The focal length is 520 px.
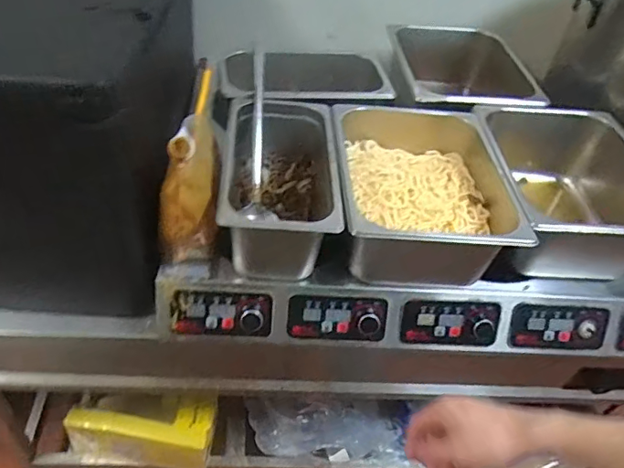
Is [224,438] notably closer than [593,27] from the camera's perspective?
No

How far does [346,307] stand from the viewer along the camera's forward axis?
82.3 centimetres

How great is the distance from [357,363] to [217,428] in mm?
533

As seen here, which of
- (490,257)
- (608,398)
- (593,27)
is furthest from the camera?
(608,398)

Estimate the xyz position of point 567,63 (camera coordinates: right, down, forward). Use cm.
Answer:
(54.1, -36.2, 114.5)

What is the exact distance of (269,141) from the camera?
3.074 feet

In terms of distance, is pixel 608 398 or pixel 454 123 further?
pixel 608 398

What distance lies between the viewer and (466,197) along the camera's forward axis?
2.879ft

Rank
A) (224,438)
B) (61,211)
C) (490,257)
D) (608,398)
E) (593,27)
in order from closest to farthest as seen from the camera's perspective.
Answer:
(61,211)
(490,257)
(593,27)
(608,398)
(224,438)

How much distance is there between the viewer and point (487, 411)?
0.510 meters

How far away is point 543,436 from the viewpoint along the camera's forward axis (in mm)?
474

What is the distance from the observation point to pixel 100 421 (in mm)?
1195

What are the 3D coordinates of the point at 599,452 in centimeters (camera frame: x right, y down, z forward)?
(23.8, 18.1, 45.0)

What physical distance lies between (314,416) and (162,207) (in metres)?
0.691

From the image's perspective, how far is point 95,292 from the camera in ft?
2.682

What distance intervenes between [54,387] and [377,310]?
687 mm

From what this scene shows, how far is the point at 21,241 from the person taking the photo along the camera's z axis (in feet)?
2.545

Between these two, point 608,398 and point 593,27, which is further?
point 608,398

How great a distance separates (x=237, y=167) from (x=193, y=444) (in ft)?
2.244

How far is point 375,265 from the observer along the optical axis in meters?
0.910

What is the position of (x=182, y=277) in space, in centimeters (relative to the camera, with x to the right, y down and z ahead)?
(-20.0, 6.7, 78.9)

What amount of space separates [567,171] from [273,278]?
67.8cm

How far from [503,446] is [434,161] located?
0.579 metres
